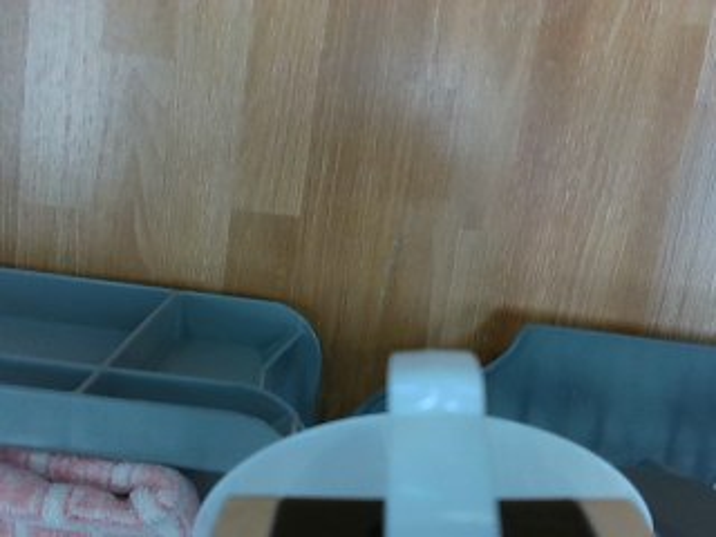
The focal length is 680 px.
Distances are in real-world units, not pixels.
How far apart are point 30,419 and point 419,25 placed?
18.9 centimetres

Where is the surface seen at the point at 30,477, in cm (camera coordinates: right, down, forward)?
(-7.8, 4.8, 15.7)

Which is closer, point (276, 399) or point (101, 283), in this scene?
point (276, 399)

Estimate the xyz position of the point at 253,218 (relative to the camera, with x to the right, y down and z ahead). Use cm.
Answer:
(-4.6, -2.0, 27.1)

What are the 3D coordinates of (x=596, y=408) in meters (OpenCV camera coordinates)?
(0.089, 0.056, 0.271)

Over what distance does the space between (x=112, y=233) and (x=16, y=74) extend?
0.222 ft

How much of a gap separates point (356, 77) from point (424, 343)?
111mm

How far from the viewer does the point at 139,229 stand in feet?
0.886

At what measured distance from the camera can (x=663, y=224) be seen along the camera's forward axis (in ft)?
0.920

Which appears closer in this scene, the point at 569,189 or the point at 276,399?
the point at 276,399

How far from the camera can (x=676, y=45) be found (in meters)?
0.267

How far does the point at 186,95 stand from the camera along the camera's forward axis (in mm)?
261

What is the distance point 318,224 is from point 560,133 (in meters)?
0.102

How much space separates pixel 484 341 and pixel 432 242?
4.8 cm

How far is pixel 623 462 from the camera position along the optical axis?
27.6cm

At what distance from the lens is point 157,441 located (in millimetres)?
162

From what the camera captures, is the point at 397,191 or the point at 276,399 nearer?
the point at 276,399

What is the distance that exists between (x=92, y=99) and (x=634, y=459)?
0.831 ft

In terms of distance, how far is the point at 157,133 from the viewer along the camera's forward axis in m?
0.263

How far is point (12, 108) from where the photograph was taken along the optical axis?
10.20 inches

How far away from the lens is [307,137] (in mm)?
266
